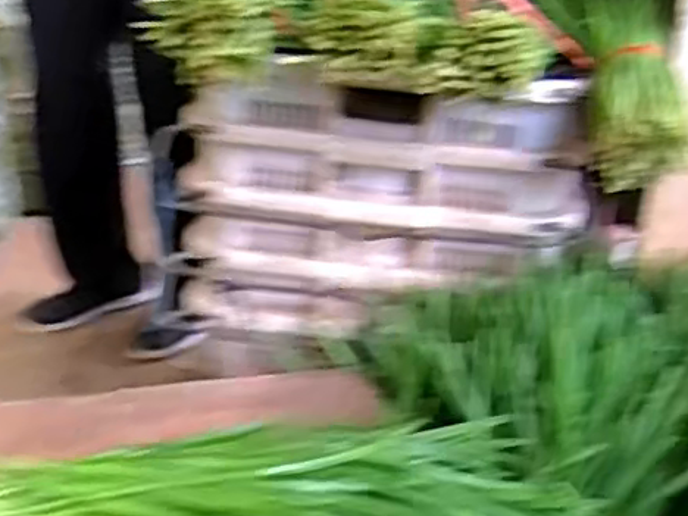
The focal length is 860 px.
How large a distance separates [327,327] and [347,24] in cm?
36.5

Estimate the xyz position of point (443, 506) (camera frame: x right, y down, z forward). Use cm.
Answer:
(7.5, 18.5, 64.3)

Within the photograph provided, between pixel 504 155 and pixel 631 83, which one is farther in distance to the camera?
pixel 504 155

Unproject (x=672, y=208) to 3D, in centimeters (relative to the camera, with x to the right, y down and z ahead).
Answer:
(36.6, -5.5, 91.3)

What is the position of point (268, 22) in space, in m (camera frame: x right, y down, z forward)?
(-0.069, -0.220, 0.814)

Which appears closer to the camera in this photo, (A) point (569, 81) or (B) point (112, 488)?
(B) point (112, 488)

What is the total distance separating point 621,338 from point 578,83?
0.272 meters

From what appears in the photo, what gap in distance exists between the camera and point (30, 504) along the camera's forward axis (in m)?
0.605

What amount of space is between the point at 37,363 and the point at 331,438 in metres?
1.123

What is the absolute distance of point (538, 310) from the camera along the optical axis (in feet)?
2.754

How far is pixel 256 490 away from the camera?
613mm

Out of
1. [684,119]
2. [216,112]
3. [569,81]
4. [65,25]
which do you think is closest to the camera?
[684,119]

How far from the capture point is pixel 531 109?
2.976 feet

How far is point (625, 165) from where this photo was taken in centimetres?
82.4

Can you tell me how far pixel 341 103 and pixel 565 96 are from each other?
0.793 feet

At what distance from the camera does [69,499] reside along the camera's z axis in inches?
23.79

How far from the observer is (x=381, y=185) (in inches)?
37.74

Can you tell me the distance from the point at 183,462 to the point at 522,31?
1.539 feet

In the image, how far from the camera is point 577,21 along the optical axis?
912 mm

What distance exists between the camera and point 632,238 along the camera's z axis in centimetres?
93.6

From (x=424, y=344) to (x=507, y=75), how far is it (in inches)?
10.83

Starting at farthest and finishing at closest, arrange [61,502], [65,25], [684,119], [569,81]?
[65,25] → [569,81] → [684,119] → [61,502]

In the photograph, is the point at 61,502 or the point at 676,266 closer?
the point at 61,502
